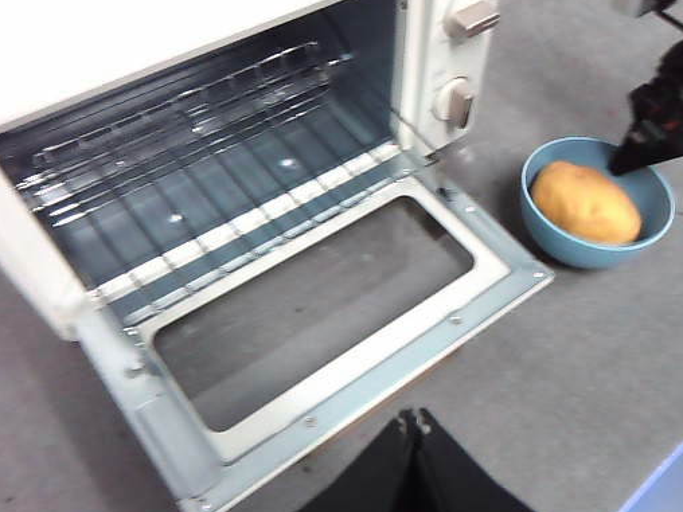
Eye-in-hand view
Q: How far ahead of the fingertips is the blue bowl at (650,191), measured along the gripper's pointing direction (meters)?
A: 0.392 metres
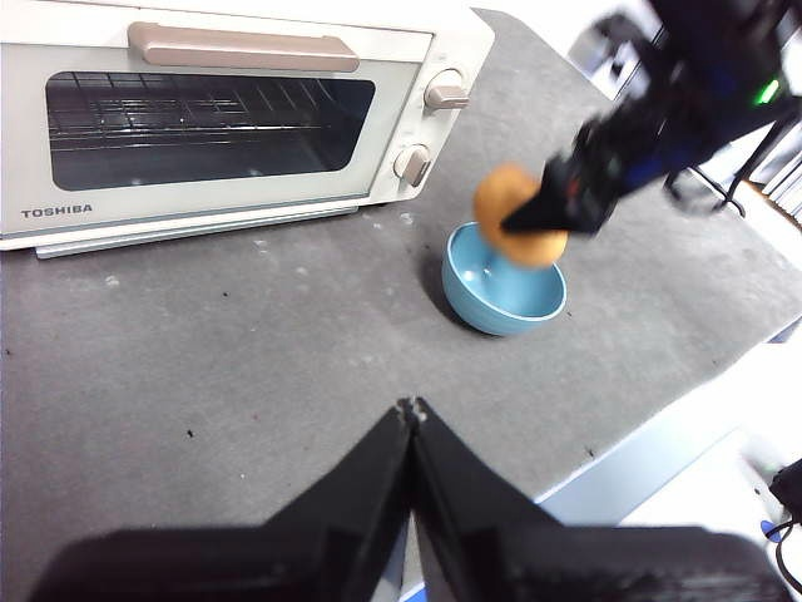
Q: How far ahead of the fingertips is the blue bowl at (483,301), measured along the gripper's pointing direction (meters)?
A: 0.343 metres
